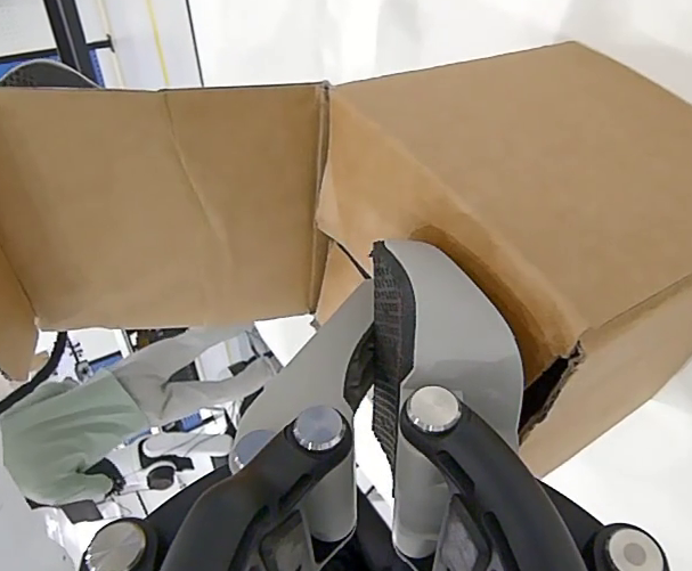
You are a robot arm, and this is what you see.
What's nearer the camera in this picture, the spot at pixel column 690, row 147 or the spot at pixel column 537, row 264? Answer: spot at pixel column 537, row 264
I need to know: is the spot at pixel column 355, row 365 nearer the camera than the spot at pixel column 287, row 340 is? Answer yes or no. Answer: yes
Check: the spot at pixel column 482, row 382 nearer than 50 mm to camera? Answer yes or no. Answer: no
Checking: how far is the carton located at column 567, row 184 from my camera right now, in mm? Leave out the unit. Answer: 98
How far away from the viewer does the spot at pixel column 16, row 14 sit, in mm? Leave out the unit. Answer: 3365
